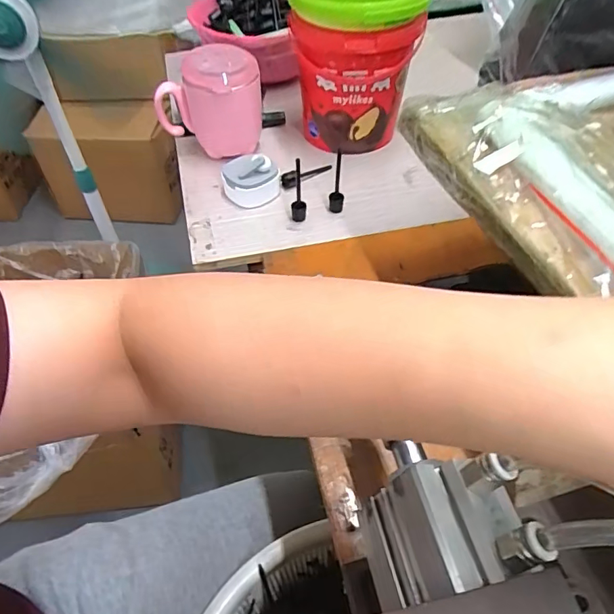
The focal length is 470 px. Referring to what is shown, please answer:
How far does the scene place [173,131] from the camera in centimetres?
54.3

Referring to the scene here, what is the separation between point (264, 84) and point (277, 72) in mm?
21

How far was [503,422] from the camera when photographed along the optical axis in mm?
122

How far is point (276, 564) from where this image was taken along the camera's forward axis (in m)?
0.426

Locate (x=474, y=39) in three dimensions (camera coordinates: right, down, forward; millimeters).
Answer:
(264, -421, 795)

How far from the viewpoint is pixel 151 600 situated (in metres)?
0.378

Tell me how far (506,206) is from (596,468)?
17.8 cm

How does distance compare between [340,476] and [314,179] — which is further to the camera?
[314,179]

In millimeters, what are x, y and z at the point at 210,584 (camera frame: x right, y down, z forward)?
(-89, 254, 413)

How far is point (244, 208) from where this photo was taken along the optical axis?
488 millimetres

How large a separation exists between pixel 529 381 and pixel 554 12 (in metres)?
0.384

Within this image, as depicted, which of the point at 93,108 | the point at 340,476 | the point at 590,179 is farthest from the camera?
the point at 93,108

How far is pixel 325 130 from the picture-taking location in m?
0.543

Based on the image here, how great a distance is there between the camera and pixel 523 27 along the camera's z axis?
1.400 ft

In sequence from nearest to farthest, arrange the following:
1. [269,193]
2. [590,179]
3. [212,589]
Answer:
[590,179], [212,589], [269,193]

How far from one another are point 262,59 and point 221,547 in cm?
55.7

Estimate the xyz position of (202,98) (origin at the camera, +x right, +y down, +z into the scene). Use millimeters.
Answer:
(-105, -207, 484)

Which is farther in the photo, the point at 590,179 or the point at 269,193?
the point at 269,193

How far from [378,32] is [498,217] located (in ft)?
0.926

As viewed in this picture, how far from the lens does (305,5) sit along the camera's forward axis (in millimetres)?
451

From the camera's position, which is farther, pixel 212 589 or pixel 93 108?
pixel 93 108

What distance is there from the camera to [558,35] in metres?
0.398

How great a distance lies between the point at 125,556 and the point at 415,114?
1.384 ft
